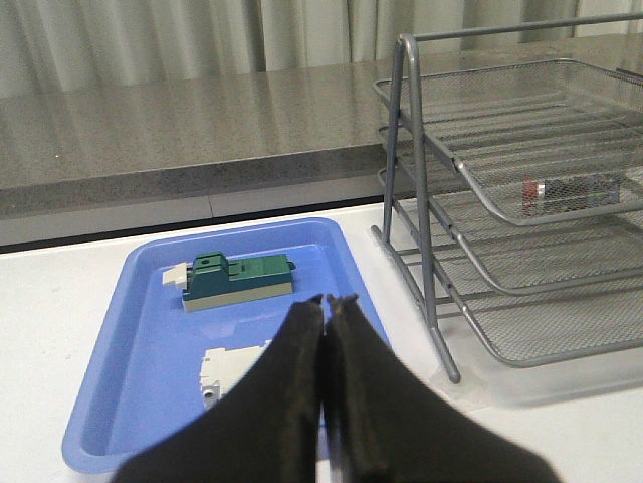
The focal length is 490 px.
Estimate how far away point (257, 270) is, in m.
0.542
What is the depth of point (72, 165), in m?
0.726
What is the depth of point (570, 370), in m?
0.425
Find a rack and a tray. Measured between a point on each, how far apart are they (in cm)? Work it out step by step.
Rack: pixel (516, 158), depth ≈ 46.0 cm
Tray: pixel (139, 392), depth ≈ 44.0 cm
Offset across the image ≈ 40.2 cm
Depth offset = 46.0 - 44.0 = 2.0 cm
Straight-line distance = sqrt(offset across the image^2 + depth offset^2) = sqrt(40.2^2 + 2.0^2) = 40.2 cm
